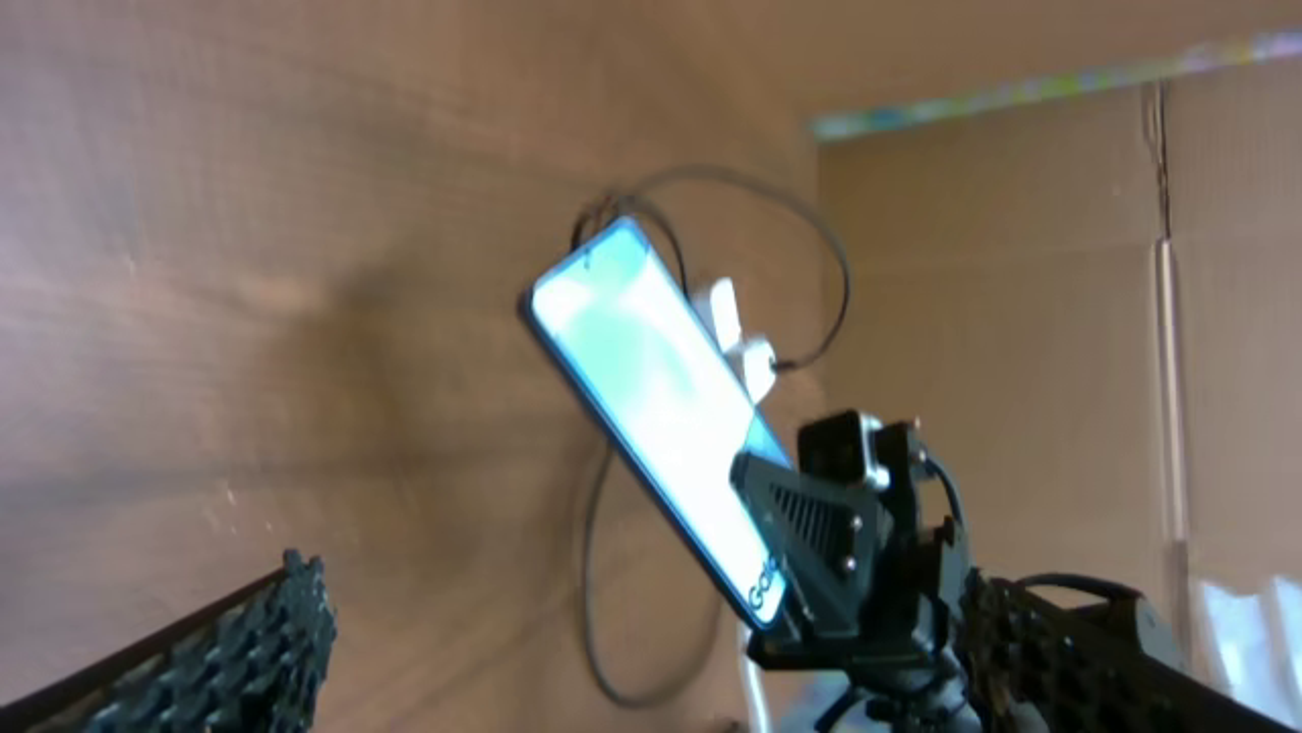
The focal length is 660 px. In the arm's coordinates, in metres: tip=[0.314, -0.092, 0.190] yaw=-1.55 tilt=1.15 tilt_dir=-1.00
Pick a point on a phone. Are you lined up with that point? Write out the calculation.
Phone: pixel (621, 334)
Spot straight below the gripper: (15, 490)
Offset right in the image ≈ 0.130 m
Offset up in the image ≈ 0.052 m
Image right, in the arm's axes = (cos(yaw), sin(yaw)) = (cos(-1.55), sin(-1.55)) = (0.021, -1.000)
Image up, in the arm's axes = (-sin(yaw), cos(yaw)) = (1.000, 0.021)
Move = offset right × image right + offset up × image up = 0.130 × (0.021, -1.000) + 0.052 × (1.000, 0.021) = (0.055, -0.129) m
Goal = tip + move = (0.314, -0.092) + (0.055, -0.129) = (0.369, -0.221) m
Length of the move = √(0.055² + (-0.129)²) = 0.140 m
Lined up (within 0.02 m)? 0.140 ≥ 0.02, so no
